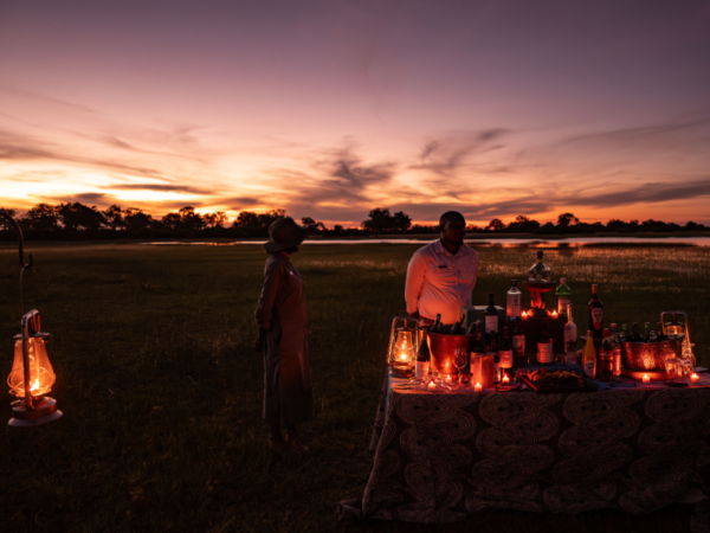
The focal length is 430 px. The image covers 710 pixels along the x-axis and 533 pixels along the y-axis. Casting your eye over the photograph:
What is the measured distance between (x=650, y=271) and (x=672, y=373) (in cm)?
3174

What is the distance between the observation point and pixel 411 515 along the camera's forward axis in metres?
3.94

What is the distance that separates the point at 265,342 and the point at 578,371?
11.2 feet

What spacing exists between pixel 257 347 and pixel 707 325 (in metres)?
13.2

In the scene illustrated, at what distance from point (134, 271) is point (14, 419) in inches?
1370

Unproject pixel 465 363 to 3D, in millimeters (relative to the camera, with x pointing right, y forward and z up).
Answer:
(1034, 4043, -901)

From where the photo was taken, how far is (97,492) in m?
4.84

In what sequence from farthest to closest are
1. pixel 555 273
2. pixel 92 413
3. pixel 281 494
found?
pixel 555 273 → pixel 92 413 → pixel 281 494

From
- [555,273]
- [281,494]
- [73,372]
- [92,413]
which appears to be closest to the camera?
[281,494]

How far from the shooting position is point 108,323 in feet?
46.7

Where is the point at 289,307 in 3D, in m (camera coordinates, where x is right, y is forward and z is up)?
(-0.76, 4.98, -0.47)

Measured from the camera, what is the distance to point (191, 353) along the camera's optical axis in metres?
9.97

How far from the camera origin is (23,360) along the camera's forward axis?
10.6ft

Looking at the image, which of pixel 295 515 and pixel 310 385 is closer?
pixel 295 515

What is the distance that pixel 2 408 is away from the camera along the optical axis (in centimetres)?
707

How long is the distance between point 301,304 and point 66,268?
39.7 metres

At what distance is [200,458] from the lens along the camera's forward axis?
548 cm

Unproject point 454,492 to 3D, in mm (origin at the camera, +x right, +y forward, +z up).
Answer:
(927, 4012, -2091)

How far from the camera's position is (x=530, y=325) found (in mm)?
4453

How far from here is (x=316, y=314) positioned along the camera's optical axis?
606 inches

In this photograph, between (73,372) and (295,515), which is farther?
(73,372)

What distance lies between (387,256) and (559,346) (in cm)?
5190

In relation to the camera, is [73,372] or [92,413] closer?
[92,413]
